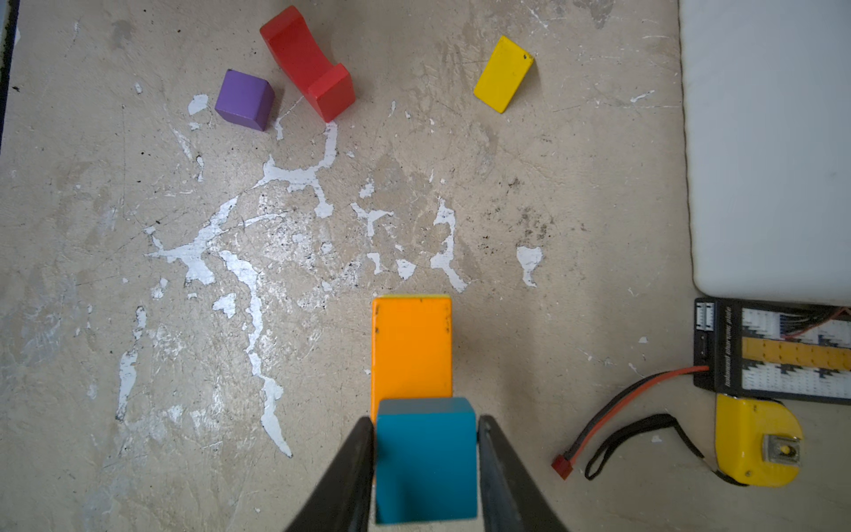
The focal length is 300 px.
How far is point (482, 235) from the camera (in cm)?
23.5
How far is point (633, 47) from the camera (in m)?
0.27
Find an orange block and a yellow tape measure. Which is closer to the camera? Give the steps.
Orange block: pixel (411, 346), depth ≈ 10.4 cm
Yellow tape measure: pixel (757, 442), depth ≈ 21.9 cm
Compare the depths: 10.4 < 21.9
Closer to the camera: orange block
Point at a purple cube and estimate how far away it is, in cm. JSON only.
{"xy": [243, 99], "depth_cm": 21.1}
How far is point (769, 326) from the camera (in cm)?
23.6
